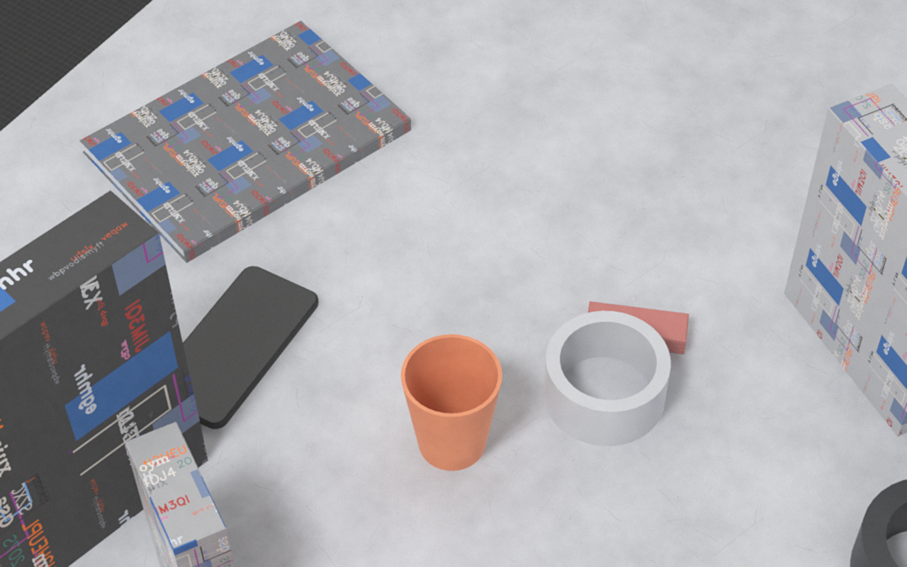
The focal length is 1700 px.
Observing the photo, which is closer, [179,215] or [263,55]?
[179,215]

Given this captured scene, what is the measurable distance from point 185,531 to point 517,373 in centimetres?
36.9

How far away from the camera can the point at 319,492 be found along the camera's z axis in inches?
51.72

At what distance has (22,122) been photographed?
156.2 cm

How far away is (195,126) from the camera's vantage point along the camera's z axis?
1536mm

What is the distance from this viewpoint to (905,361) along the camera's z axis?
4.226 feet

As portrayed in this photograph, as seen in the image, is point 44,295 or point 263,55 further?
point 263,55

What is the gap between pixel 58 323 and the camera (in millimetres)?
1095

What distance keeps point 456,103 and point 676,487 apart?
17.65 inches

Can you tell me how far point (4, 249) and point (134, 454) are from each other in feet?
1.30

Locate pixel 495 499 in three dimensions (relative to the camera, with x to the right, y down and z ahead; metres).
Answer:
(0.032, 0.166, 1.309)

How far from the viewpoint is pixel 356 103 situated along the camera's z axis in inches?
61.17

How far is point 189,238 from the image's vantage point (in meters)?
1.45

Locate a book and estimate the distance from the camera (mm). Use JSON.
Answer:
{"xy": [244, 139], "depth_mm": 1526}

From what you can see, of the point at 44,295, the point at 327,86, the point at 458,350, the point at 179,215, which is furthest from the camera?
the point at 327,86

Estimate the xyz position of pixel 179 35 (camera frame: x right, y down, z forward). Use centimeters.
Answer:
(-26.3, -23.9, 163.4)

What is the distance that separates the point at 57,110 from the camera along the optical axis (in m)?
1.57

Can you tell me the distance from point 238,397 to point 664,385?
1.108 ft
